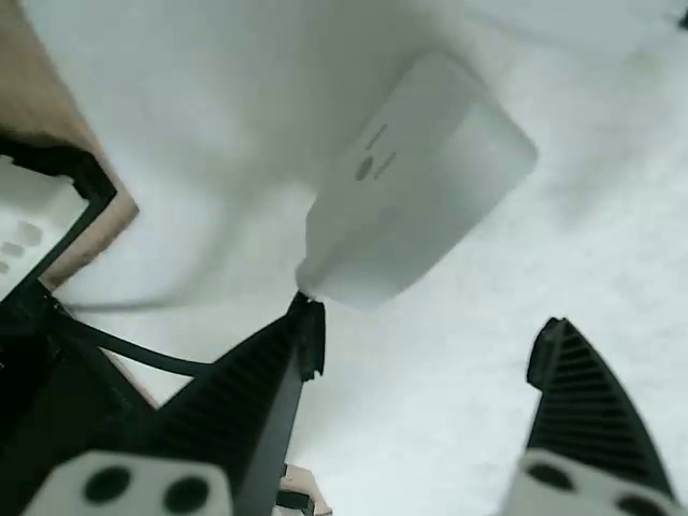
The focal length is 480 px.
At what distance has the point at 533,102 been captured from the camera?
97 mm

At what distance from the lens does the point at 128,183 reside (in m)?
0.13

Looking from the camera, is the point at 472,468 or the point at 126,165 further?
the point at 472,468

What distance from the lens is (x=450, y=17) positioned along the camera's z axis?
88 millimetres

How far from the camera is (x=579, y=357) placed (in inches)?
4.20

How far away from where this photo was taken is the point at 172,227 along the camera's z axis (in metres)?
0.14

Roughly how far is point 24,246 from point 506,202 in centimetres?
12.2

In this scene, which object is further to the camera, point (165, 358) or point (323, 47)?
point (165, 358)

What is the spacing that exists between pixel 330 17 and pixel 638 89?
0.196 ft

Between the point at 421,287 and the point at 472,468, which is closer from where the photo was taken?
the point at 421,287

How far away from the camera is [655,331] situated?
141 millimetres

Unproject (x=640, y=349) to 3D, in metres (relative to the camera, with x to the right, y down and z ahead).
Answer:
(0.087, 0.028, 0.147)

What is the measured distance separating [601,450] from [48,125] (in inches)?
5.44

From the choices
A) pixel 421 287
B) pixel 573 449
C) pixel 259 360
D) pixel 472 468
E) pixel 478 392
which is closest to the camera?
pixel 573 449

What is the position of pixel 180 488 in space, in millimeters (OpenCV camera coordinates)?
(-25, 33, 71)

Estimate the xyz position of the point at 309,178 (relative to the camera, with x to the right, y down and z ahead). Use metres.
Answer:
(-0.011, -0.020, 0.119)

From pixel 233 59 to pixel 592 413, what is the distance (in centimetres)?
9.8

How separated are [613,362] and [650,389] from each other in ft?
0.07

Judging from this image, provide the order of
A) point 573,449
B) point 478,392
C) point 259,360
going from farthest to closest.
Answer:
point 478,392 > point 259,360 > point 573,449

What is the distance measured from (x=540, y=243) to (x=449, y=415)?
0.306 feet

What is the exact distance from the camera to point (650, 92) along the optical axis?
0.09m

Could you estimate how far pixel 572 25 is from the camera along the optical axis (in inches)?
3.42

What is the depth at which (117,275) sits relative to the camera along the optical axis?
15.6cm
